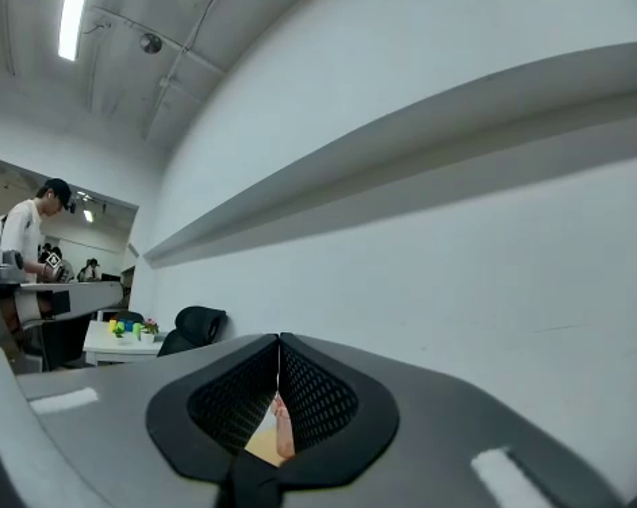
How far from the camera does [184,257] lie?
124.1cm

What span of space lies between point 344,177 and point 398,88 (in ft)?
0.880

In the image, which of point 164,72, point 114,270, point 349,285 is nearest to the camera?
point 349,285

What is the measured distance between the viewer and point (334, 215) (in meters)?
0.568

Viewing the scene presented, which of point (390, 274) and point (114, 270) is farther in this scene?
point (114, 270)

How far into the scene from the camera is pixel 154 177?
76.70 inches

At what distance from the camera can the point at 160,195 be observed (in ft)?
5.878

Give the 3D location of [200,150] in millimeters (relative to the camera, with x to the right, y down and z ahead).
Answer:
(-737, -663, 1066)

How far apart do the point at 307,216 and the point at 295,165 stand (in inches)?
6.97

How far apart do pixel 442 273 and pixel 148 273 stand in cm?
259.8

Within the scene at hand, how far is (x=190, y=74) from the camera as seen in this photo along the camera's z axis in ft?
3.870

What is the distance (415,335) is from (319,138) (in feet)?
1.588

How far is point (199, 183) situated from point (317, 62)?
0.795m

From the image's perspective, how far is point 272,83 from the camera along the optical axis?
667 millimetres

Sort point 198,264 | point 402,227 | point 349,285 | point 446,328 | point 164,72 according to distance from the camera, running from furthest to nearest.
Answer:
point 164,72
point 198,264
point 349,285
point 402,227
point 446,328

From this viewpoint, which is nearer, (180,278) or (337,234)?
(337,234)

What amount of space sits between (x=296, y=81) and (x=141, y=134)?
2.666 m

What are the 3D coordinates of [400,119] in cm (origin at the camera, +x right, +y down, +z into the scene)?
(17.1, -25.9, 35.0)

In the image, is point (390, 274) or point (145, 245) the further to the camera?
point (145, 245)

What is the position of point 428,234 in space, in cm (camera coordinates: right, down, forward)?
(23.5, -3.9, 42.1)

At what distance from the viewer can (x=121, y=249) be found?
421.2cm

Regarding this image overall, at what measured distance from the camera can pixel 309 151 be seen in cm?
45.2

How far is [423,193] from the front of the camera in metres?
0.433
